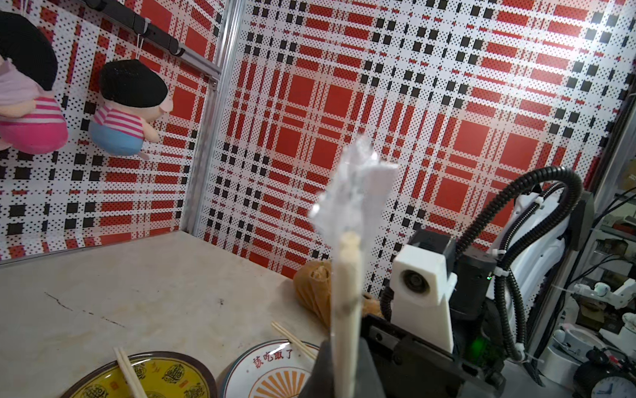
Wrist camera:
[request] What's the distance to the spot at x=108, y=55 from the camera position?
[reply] approximately 55.7 cm
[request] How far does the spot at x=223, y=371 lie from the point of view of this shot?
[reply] approximately 37.8 cm
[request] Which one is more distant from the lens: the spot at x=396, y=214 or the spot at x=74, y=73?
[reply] the spot at x=396, y=214
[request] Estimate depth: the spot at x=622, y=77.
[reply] approximately 52.2 cm
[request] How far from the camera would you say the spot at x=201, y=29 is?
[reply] approximately 71.9 cm
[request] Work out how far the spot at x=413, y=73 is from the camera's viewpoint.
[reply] approximately 65.4 cm
